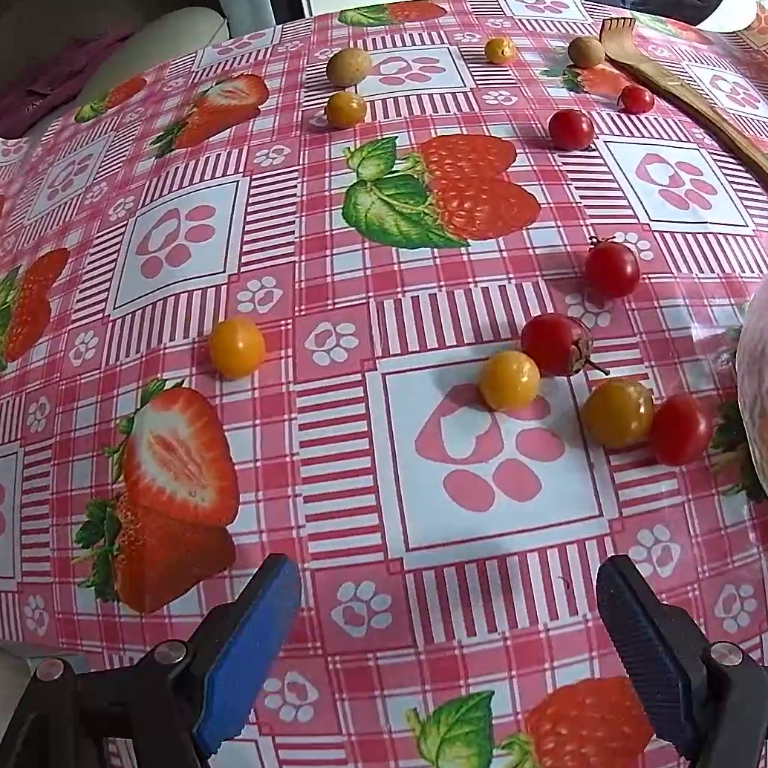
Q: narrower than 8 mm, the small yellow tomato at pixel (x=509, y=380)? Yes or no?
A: No
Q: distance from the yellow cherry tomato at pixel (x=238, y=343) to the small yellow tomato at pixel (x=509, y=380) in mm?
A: 93
